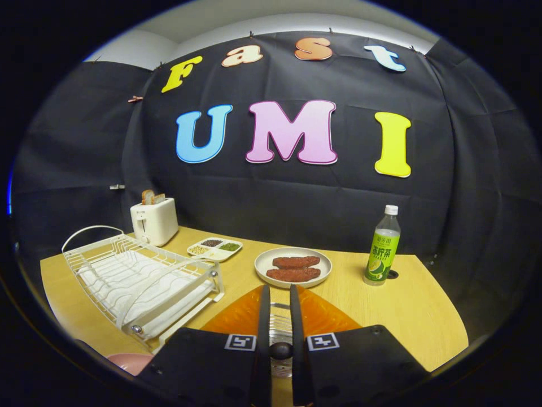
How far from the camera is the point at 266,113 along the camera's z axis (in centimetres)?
65.4

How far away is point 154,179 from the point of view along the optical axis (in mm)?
845

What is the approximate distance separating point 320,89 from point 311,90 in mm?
38

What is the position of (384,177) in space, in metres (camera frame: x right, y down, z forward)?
(0.412, -0.116, 0.581)

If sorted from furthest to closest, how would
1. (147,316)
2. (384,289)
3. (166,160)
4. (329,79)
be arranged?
(166,160) > (329,79) > (384,289) > (147,316)

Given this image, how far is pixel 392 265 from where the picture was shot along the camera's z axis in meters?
0.425

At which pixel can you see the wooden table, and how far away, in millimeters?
(413,316), 199 millimeters

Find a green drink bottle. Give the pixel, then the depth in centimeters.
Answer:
(382, 249), 32.8 centimeters

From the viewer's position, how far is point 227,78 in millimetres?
679

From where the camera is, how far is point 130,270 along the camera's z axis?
377 mm

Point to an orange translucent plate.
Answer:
(328, 317)

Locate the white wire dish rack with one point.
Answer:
(141, 282)

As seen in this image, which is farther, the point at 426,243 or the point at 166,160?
the point at 166,160

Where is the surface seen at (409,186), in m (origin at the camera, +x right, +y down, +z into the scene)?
(0.522, -0.083, 0.560)

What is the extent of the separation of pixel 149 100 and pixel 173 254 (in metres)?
1.171

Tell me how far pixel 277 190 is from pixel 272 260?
12.19 inches

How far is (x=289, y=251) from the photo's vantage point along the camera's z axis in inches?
20.56

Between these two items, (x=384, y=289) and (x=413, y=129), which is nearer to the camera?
(x=384, y=289)

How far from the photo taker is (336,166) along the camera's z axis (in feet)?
2.033

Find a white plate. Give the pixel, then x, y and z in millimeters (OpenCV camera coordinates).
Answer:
(265, 264), at (-16, 184, 465)

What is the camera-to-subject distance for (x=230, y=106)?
0.690 metres

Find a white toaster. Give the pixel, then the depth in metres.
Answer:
[152,220], 0.522 metres

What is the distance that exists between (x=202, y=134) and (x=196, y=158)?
12.6 centimetres
